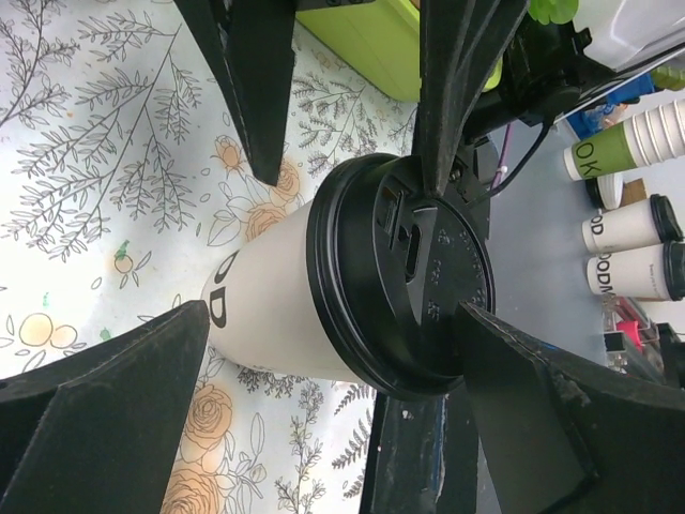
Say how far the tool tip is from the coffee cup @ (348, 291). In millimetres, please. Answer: 25
